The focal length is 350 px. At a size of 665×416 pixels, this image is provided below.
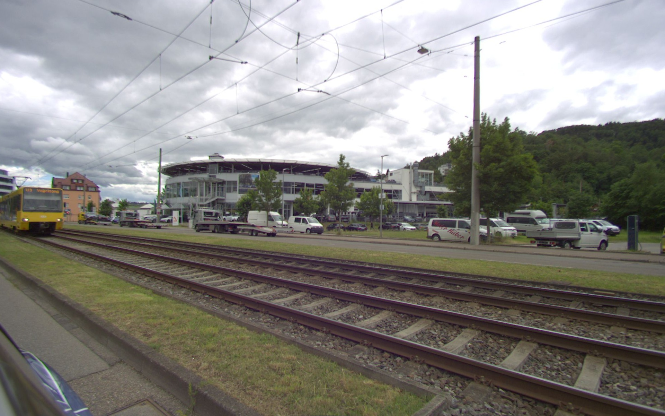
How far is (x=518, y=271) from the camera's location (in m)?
7.98

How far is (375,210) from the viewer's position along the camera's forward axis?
51182 millimetres

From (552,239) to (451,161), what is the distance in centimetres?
761

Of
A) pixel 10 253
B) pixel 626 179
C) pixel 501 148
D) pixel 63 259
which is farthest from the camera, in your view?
pixel 626 179

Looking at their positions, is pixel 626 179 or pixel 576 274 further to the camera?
pixel 626 179

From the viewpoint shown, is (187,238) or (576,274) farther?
(187,238)

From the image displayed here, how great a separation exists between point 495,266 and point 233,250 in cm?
984

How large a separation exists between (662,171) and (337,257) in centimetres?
8241

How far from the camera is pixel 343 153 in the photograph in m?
33.0

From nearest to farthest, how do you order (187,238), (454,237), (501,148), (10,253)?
(10,253) < (187,238) < (501,148) < (454,237)

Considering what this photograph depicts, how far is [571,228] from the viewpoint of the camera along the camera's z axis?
21.0 m

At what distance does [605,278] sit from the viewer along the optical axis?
23.2 feet

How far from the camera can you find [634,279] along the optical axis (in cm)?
688

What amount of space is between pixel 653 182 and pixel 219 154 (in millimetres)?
81368

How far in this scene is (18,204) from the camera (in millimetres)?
25230

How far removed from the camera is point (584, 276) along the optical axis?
24.2 feet

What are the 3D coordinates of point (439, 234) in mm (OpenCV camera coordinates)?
(8814, 2122, 27162)

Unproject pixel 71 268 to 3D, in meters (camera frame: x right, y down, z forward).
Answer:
(-6.01, 1.40, 8.11)

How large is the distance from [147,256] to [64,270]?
4.62 metres

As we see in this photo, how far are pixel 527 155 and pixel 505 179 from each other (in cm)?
183

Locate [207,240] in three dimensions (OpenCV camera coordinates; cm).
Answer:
(-611, 168, 1762)

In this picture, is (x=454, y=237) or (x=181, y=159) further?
(x=181, y=159)

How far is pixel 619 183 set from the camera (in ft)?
219
